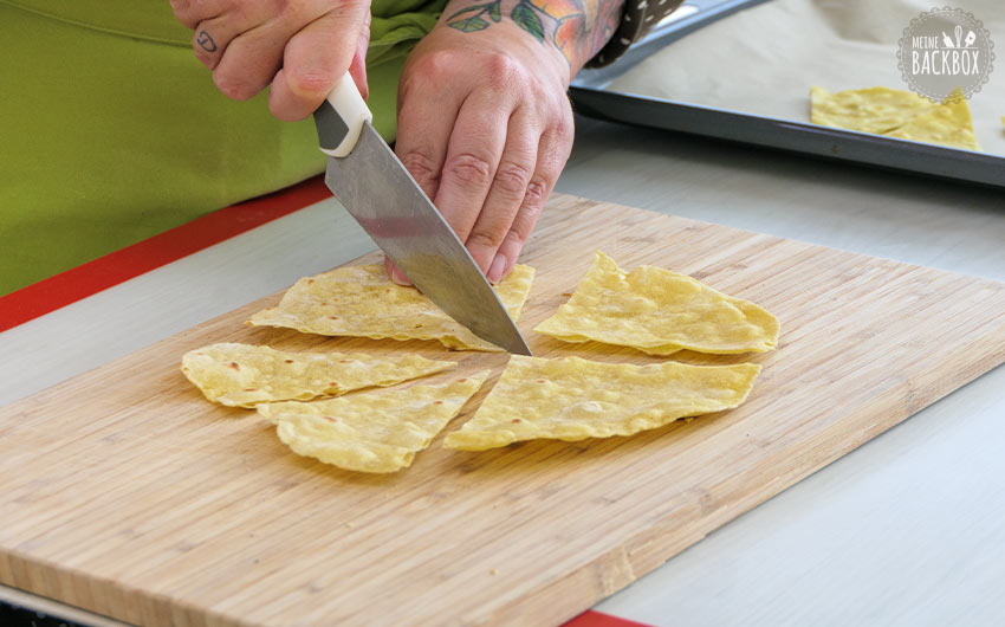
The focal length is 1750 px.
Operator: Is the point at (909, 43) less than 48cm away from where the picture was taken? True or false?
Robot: False
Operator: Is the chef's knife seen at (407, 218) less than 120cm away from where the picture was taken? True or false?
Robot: True
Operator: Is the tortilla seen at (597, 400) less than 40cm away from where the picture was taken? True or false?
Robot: False
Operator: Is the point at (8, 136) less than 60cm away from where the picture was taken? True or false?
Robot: False
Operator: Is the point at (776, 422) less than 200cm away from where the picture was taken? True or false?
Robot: True
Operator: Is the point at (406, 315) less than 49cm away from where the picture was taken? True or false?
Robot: False
